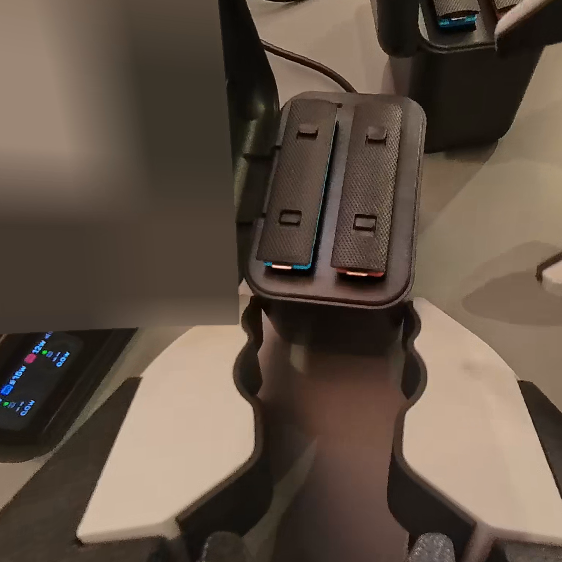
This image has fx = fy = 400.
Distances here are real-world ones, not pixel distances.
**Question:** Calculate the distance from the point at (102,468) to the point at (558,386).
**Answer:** ~6 inches

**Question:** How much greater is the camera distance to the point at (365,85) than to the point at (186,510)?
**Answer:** ~6 inches

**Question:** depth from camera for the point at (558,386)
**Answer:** ~5 inches

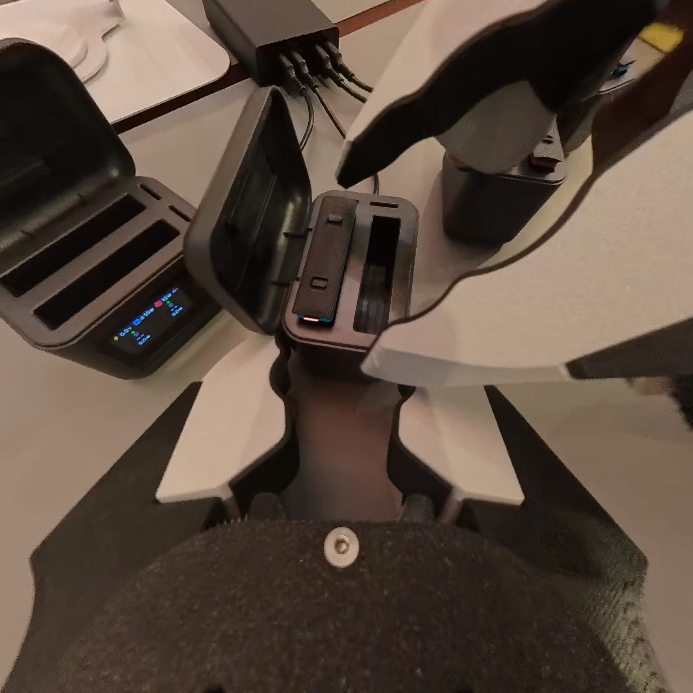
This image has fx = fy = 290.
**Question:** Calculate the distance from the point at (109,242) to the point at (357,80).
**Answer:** ~8 inches

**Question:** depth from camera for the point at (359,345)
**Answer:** ~4 inches

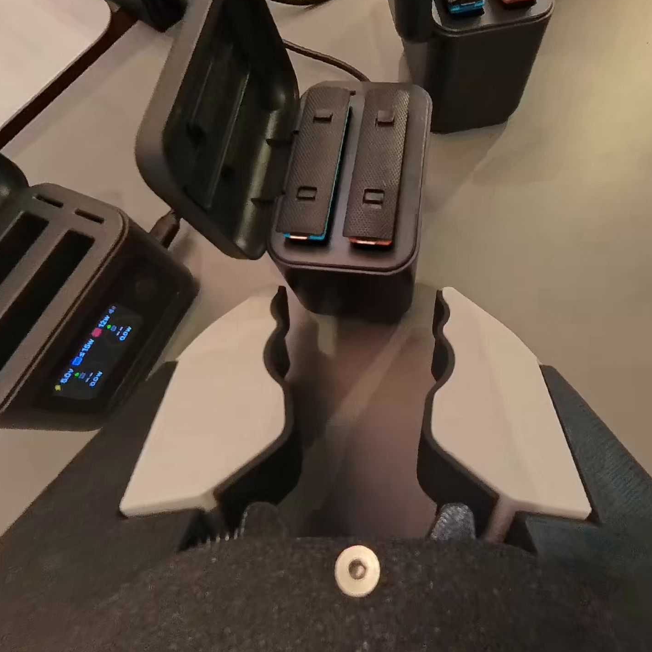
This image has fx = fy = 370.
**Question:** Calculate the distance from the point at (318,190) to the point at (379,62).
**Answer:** ~5 inches

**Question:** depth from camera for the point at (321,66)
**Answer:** ~8 inches

